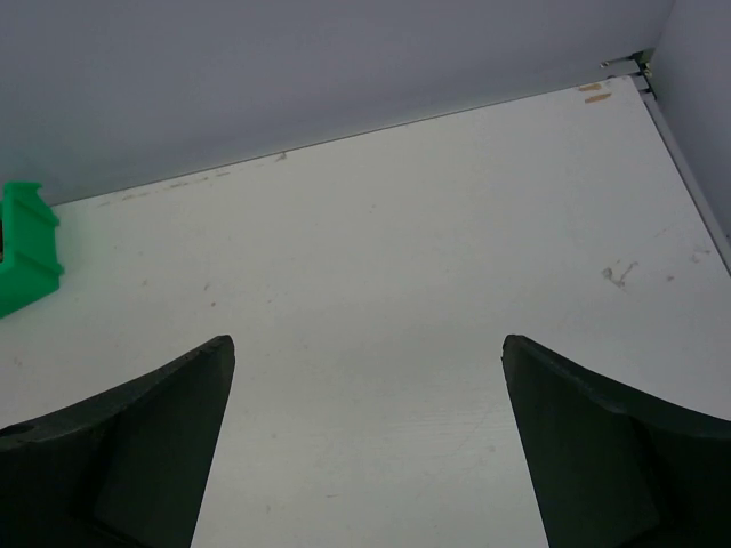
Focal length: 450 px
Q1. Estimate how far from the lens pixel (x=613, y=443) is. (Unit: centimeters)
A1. ~8.1 centimeters

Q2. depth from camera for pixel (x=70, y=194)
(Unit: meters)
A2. ~0.652 meters

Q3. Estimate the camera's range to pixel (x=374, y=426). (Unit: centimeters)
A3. ~42.5 centimeters

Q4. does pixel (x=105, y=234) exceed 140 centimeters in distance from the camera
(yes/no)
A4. no

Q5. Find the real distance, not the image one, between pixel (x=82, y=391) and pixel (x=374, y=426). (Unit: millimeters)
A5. ~340 millimeters

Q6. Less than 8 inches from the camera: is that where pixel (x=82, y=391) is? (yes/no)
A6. no

